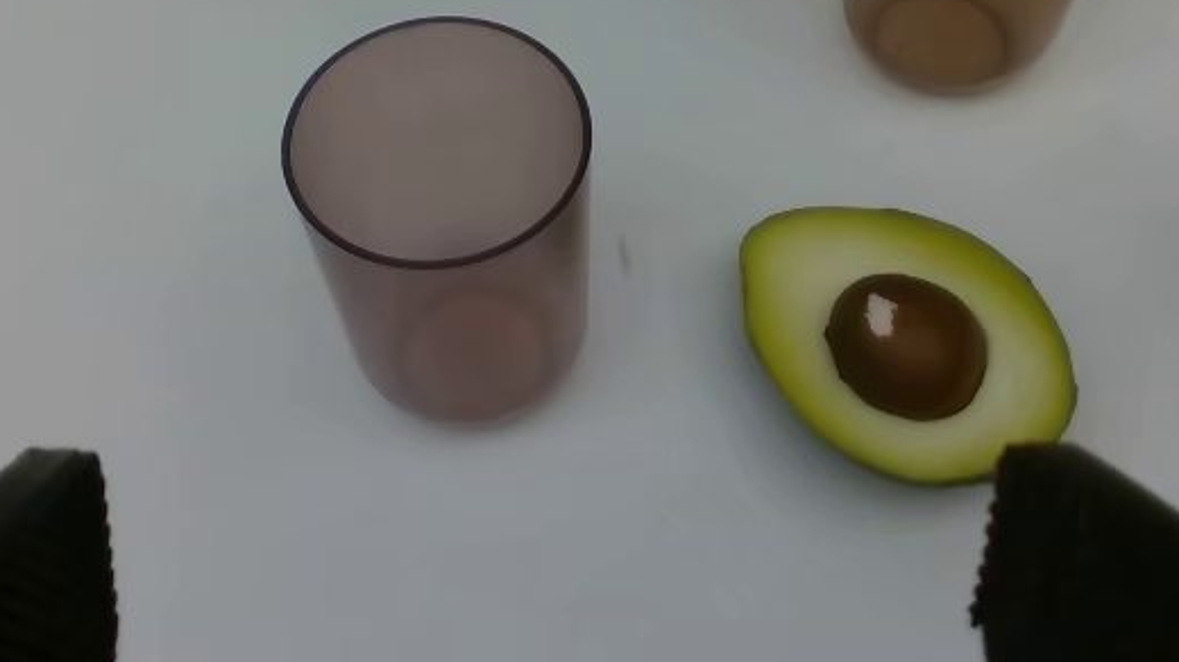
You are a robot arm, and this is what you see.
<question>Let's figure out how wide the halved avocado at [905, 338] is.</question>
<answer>That'd be about 7.6 centimeters.</answer>
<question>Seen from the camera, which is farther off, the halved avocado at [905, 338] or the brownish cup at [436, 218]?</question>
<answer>That would be the brownish cup.</answer>
